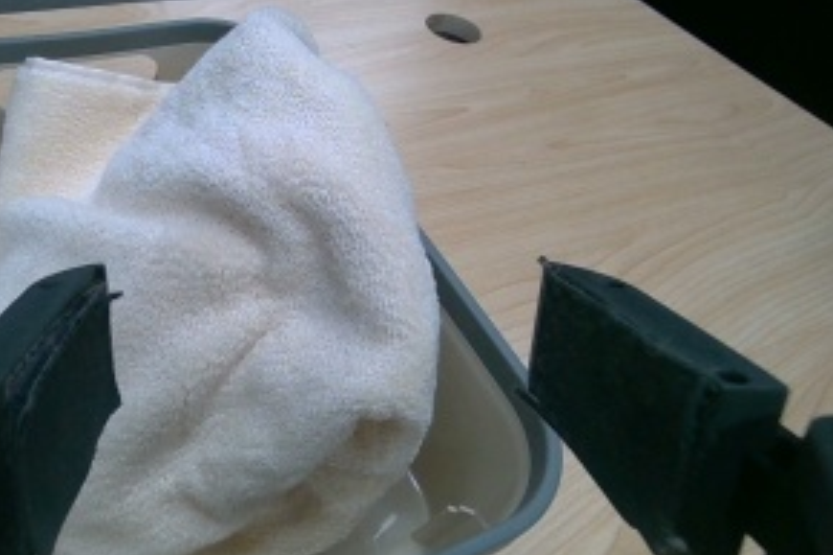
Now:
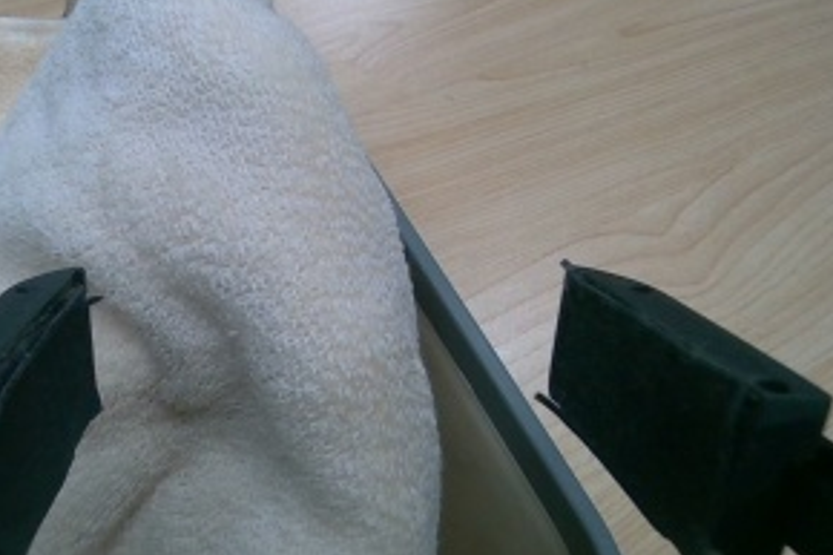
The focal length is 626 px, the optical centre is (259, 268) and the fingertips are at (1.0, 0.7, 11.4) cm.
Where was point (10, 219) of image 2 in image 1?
[175, 169]
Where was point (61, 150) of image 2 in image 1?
[209, 133]
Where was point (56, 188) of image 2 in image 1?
[208, 151]
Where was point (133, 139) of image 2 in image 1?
[260, 126]
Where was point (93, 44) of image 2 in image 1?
[223, 79]
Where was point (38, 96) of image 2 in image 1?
[171, 113]
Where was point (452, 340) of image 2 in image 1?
[456, 311]
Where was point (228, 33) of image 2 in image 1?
[319, 74]
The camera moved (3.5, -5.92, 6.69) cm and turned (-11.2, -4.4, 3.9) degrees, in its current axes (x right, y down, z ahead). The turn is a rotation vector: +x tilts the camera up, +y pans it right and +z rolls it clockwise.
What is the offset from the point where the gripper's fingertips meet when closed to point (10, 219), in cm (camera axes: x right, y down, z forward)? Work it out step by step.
Match in image 1: (175, 169)
Lens distortion: small
Corrected for the turn = (175, 169) rotated by (11.2, 4.4, -3.9) degrees = (210, 44)
Parallax in x = 210 - 10 = 200 px
Pixels from centre = 210 - 259 = -49 px
Depth = (focal length * move right - pixels from centre * move ahead) / parallax = (626 * 3.5 - (-49) * 6.69) / 200 = (2191 - (-327.81)) / 200 = 2518.81 / 200 = 12.6 cm
Right of the camera = (x - centre x) * depth / focal length = (10 - 259) * 12.6 / 626 = -5.0 cm
Down from the camera = (y - centre y) * depth / focal length = (219 - 268) * 12.6 / 626 = -1.0 cm
Offset = (right, down, depth) - fingertips = (-5.0, -1.0, 12.6) - (1.0, 0.7, 11.4) = (-6.0, -1.7, 1.2) cm
Between the fingers? no
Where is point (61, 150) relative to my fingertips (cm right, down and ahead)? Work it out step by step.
Match in image 1: (209, 133)
Lens distortion: small
Corrected for the turn = (209, 133) rotated by (11.2, 4.4, -3.9) degrees = (242, 1)
Parallax in x = 242 - 61 = 181 px
Pixels from centre = 242 - 259 = -17 px
Depth = (focal length * move right - pixels from centre * move ahead) / parallax = (626 * 3.5 - (-17) * 6.69) / 181 = (2191 - (-113.73)) / 181 = 2304.73 / 181 = 12.7 cm
Right of the camera = (x - centre x) * depth / focal length = (61 - 259) * 12.7 / 626 = -4.0 cm
Down from the camera = (y - centre y) * depth / focal length = (150 - 268) * 12.7 / 626 = -2.4 cm
Offset = (right, down, depth) - fingertips = (-4.0, -2.4, 12.7) - (1.0, 0.7, 11.4) = (-5.0, -3.1, 1.3) cm
Between the fingers? no
